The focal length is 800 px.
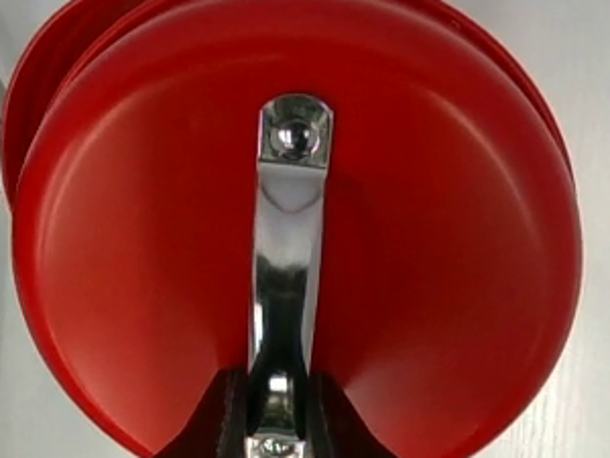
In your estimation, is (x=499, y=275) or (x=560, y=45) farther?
(x=560, y=45)

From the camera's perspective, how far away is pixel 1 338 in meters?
0.431

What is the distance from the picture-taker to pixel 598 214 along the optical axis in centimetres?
35.0

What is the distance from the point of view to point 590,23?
336 mm

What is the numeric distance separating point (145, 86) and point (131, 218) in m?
0.023

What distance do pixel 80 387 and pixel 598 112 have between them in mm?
265

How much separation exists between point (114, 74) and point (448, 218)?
2.37 inches

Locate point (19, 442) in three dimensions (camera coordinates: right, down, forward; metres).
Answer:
(-0.163, 0.122, 0.444)

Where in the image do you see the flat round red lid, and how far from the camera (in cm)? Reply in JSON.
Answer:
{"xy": [442, 233], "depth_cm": 13.6}

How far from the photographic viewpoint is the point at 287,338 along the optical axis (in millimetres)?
136

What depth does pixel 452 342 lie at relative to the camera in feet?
0.477

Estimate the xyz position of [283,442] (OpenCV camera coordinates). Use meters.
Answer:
(-0.004, 0.039, 0.143)

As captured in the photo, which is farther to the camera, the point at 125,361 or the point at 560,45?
the point at 560,45

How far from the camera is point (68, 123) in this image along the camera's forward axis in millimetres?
135

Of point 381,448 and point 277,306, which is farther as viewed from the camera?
point 277,306

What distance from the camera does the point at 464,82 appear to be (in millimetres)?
128

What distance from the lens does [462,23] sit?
0.449 ft

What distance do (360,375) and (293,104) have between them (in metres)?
0.053
